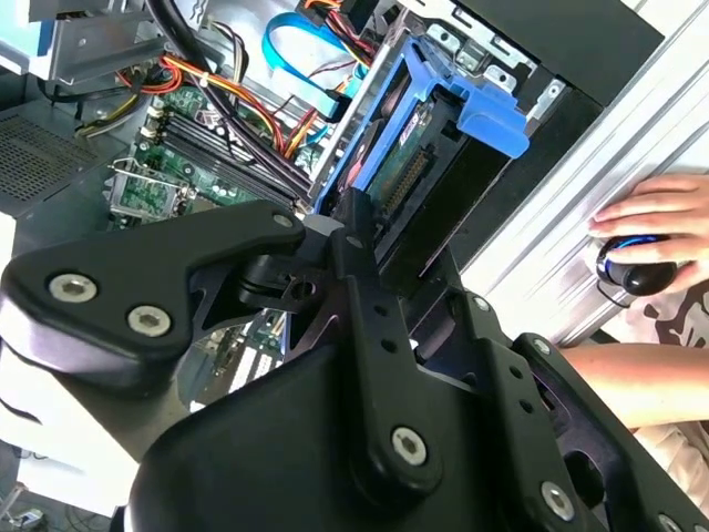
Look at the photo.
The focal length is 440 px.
Input: camera to point [214, 274] distance pls
Output: ~92 mm.
Input: camera to point [142, 381] distance pls
Output: ~65 mm.
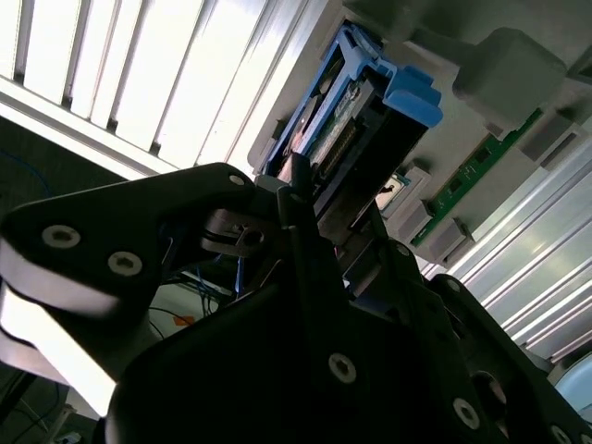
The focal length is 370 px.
Input: camera to point [503, 277] distance pls
Output: ~356 mm.
Input: camera to point [212, 189] distance pls
Output: ~102 mm.
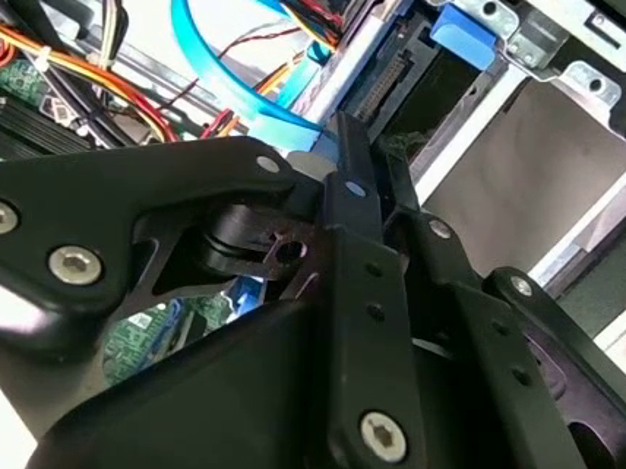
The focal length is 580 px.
Input: camera to point [562, 262] distance pls
Output: ~167 mm.
Input: camera to point [29, 294] distance pls
Output: ~66 mm.
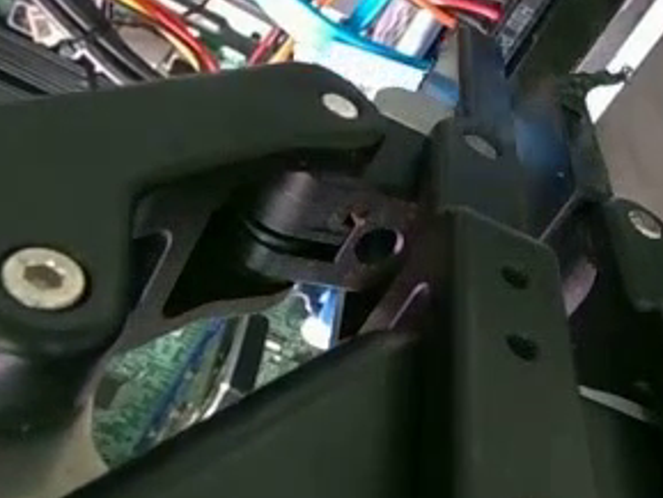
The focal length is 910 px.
Input: camera to point [411, 428] distance pls
Output: ~79 mm.
Input: camera to point [248, 219] distance pls
Output: ~109 mm.
